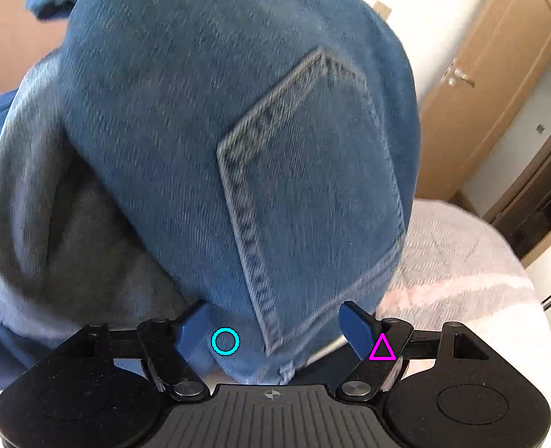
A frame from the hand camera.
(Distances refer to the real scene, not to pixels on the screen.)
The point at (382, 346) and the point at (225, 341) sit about 97 mm from each other.
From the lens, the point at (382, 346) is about 80 mm away.
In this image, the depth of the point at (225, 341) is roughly 148 mm.
